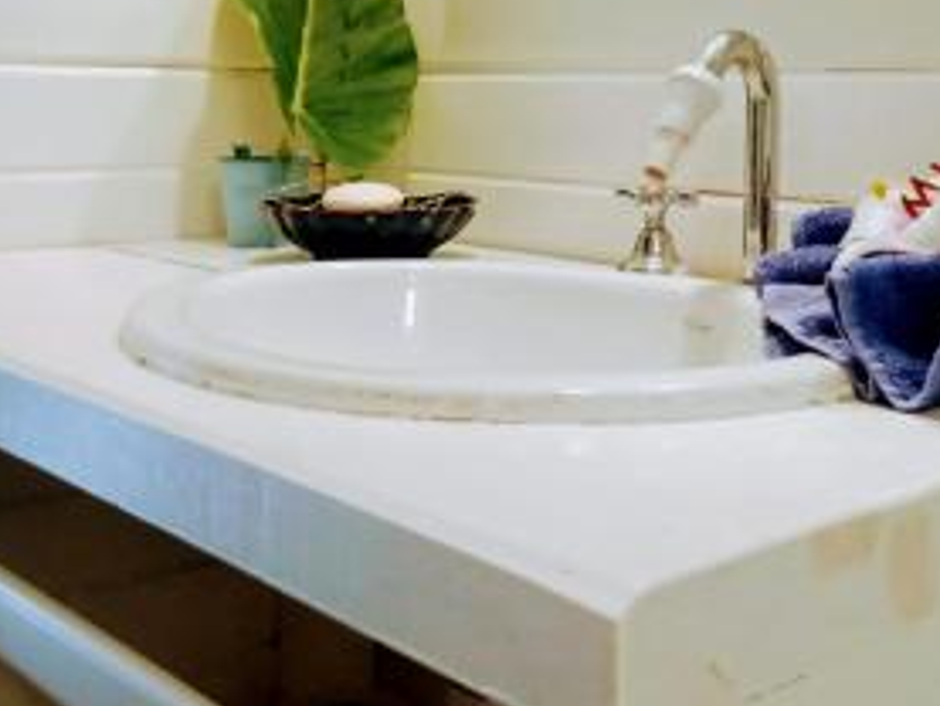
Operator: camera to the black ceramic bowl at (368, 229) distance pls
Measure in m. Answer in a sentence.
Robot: The distance from the camera to the black ceramic bowl at (368, 229) is 1.46 m.
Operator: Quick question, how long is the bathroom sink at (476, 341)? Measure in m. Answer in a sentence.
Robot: End to end, the bathroom sink at (476, 341) spans about 0.49 m.
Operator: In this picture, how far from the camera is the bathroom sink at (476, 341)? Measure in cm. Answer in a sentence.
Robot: Looking through the camera, the bathroom sink at (476, 341) is about 141 cm away.
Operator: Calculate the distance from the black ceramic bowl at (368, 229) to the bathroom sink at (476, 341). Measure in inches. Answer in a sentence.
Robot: The segment joining the black ceramic bowl at (368, 229) and the bathroom sink at (476, 341) has a length of 5 in.
